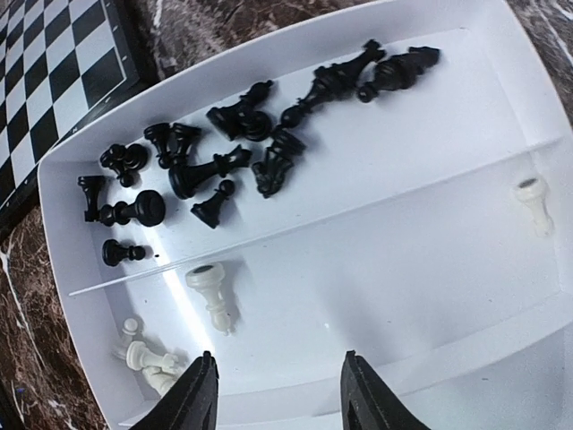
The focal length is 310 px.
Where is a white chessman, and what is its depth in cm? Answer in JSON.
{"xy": [140, 357], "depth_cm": 14.8}
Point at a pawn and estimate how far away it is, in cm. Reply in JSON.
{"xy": [208, 210], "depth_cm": 14.2}
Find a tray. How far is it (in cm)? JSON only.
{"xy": [397, 251], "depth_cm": 13.5}
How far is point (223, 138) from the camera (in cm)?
15.1
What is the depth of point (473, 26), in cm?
12.3
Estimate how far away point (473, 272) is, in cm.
12.6
